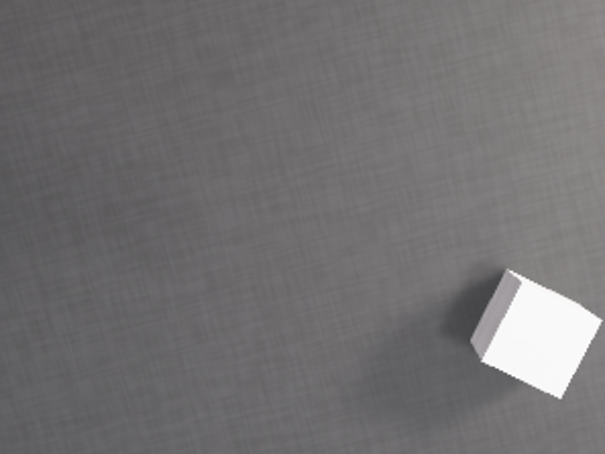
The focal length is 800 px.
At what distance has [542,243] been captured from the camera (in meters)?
0.367

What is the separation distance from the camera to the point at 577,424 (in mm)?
374

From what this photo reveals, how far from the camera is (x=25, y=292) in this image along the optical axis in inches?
15.25

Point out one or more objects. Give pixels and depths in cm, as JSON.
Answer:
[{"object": "cube", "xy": [534, 334], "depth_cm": 33.4}]

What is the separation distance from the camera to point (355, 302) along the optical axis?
1.235 ft

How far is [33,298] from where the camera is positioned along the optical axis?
1.271 ft

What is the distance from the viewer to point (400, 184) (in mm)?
370
